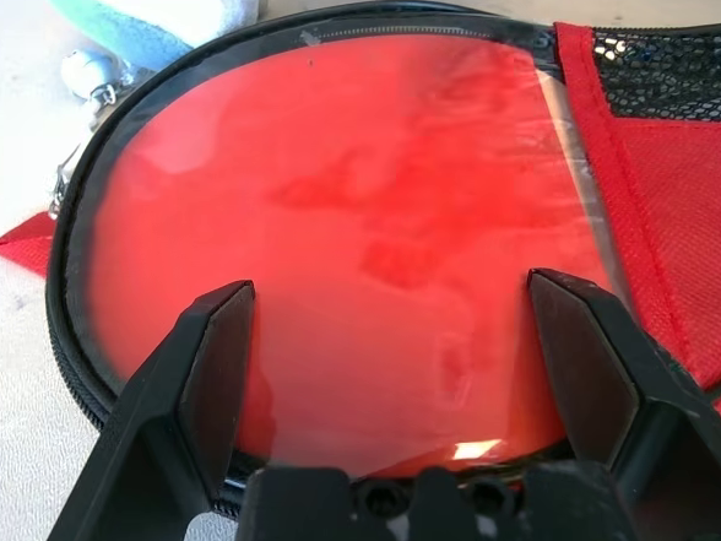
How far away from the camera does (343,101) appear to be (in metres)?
0.165

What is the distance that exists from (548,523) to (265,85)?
0.160 m

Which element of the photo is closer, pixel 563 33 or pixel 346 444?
pixel 346 444

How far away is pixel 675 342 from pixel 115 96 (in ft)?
0.677

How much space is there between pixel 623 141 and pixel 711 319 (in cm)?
5.8

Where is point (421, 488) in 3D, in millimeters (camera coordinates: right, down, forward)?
(8, 27, 60)

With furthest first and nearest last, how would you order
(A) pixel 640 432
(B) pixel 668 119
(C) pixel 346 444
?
(B) pixel 668 119 > (C) pixel 346 444 > (A) pixel 640 432

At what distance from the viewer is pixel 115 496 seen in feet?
0.213

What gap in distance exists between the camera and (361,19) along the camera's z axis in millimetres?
186

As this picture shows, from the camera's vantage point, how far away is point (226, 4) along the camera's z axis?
0.189m

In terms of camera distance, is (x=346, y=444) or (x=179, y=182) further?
(x=179, y=182)

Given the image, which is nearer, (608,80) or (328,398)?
(328,398)

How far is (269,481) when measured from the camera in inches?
2.43

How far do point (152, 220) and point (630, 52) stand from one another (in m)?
0.168

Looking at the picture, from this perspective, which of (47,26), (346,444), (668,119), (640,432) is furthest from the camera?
(47,26)

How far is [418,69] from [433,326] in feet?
0.322

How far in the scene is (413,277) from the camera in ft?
0.422

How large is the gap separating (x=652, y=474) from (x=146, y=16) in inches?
8.33

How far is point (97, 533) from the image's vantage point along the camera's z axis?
6.1 centimetres

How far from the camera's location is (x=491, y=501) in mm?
61

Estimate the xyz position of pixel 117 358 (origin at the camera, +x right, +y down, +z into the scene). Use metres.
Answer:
(-0.063, 0.023, 0.124)

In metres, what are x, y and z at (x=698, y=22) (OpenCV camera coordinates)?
(0.136, -0.100, 0.197)

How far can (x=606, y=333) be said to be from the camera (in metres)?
0.087
